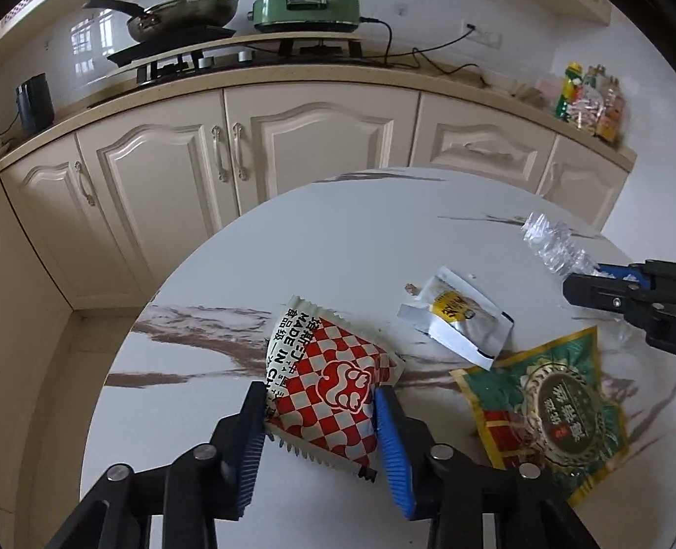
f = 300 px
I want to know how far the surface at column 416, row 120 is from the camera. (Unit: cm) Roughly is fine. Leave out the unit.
57

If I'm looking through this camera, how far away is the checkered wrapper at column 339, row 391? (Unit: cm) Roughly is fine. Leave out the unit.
11

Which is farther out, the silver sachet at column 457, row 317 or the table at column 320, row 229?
table

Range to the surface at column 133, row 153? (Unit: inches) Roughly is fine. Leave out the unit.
21

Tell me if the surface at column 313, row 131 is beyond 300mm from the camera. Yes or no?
Yes.

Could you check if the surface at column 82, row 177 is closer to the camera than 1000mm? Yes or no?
Yes.

